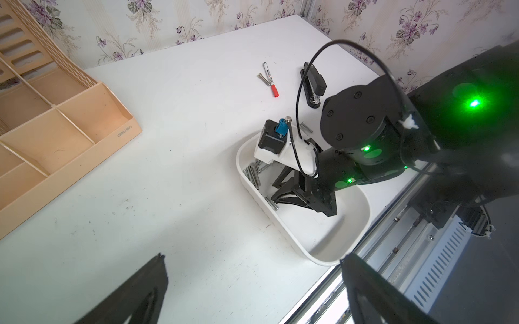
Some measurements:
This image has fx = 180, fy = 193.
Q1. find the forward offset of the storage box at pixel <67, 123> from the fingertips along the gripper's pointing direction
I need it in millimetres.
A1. Roughly 258 millimetres

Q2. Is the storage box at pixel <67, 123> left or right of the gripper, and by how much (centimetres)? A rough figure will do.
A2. Left: 34 centimetres

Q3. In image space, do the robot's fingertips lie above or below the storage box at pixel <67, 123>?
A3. Below

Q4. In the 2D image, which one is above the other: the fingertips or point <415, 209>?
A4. Point <415, 209>

